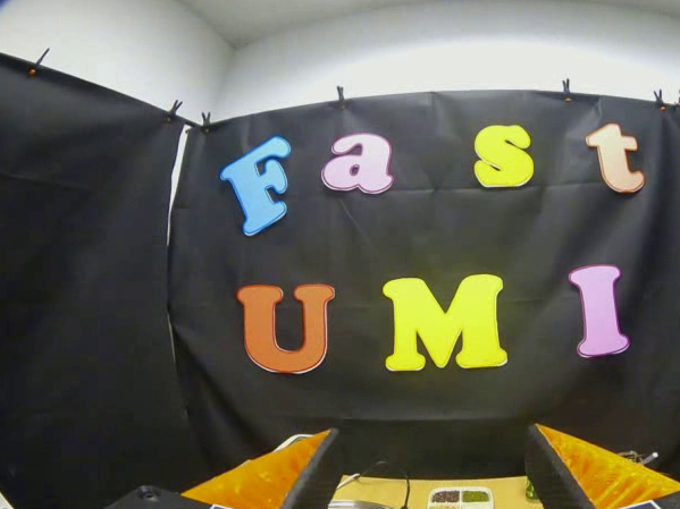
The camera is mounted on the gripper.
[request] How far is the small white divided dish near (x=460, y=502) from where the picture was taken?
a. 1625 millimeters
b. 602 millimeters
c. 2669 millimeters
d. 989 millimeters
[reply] b. 602 millimeters
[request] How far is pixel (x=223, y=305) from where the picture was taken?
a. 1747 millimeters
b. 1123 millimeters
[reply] b. 1123 millimeters
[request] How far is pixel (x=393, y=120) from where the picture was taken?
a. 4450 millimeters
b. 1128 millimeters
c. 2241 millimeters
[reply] b. 1128 millimeters
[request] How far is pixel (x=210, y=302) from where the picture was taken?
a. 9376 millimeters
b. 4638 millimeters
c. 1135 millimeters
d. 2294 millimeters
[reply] c. 1135 millimeters
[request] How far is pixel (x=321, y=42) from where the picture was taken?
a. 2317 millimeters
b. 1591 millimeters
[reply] b. 1591 millimeters
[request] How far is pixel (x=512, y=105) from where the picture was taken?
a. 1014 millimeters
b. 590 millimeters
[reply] a. 1014 millimeters
